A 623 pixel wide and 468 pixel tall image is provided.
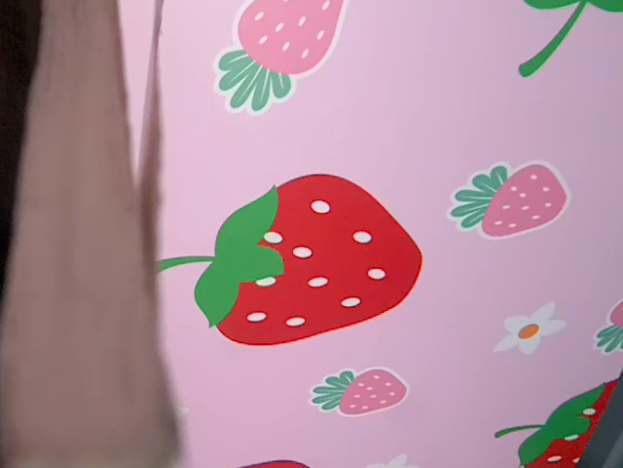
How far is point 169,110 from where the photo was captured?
0.42 meters

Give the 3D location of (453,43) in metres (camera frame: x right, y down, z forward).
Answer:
(0.084, -0.116, 0.472)

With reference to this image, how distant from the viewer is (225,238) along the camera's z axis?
1.661 ft

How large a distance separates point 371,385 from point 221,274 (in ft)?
0.73

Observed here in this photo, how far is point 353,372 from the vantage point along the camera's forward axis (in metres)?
0.67

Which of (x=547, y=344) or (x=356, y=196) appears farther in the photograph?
(x=547, y=344)

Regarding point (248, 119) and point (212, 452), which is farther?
point (212, 452)

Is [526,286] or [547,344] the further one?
[547,344]

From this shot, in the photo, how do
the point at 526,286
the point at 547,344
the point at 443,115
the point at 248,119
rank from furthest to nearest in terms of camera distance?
the point at 547,344 > the point at 526,286 > the point at 443,115 > the point at 248,119

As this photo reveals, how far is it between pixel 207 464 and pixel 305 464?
0.11m

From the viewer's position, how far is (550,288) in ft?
2.21

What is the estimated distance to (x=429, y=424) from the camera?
0.76 metres

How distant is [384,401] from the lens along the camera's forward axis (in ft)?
2.32

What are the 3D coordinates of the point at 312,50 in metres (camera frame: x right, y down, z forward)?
(-0.002, -0.109, 0.434)

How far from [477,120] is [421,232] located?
0.10 meters

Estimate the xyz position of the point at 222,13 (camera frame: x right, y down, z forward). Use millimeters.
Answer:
(-54, -124, 393)

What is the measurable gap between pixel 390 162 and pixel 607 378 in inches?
16.03

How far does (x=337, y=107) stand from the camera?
1.539 ft

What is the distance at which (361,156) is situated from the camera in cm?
50.3

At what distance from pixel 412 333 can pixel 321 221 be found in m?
0.17

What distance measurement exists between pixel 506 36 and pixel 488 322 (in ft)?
0.90

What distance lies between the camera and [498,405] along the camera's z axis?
77.6 cm

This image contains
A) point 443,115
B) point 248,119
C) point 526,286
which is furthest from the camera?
point 526,286
